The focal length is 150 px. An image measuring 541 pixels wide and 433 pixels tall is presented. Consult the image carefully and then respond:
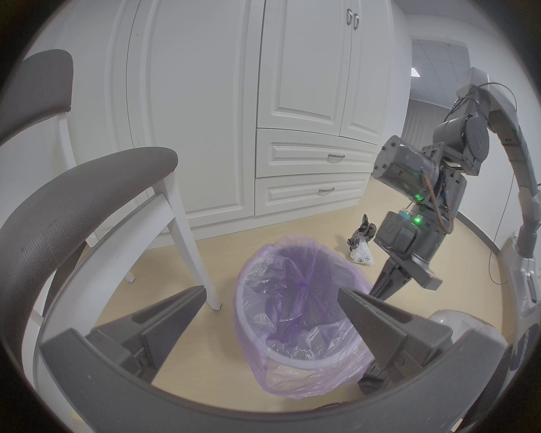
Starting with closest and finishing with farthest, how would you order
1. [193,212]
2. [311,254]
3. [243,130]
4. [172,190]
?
[172,190] < [311,254] < [243,130] < [193,212]

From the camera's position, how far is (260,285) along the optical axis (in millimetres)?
241

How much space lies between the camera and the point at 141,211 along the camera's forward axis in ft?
0.42

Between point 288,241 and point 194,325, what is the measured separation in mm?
374

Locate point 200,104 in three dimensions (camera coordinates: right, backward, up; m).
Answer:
(-0.205, -0.337, 0.330)

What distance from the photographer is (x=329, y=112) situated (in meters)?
0.50

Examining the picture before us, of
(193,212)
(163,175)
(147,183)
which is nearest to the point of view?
(147,183)

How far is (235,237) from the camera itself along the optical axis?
652 millimetres

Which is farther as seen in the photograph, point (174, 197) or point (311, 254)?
point (311, 254)

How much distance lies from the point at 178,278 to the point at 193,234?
202mm

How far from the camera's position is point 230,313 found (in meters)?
0.39

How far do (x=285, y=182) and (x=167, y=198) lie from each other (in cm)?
51.0

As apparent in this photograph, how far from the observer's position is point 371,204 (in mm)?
1029

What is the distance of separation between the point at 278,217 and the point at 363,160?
23.55 inches

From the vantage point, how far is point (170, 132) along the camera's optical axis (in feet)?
1.14

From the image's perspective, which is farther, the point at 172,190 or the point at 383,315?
the point at 172,190

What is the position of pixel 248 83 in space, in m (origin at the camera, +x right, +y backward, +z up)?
(-0.066, -0.350, 0.410)

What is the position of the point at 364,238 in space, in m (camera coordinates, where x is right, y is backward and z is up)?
(0.399, -0.548, -0.089)

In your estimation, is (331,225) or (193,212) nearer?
(193,212)

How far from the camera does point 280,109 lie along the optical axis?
0.43 metres

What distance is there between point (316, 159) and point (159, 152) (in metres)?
0.61

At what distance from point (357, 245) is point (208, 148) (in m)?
0.67

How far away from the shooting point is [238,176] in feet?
1.71
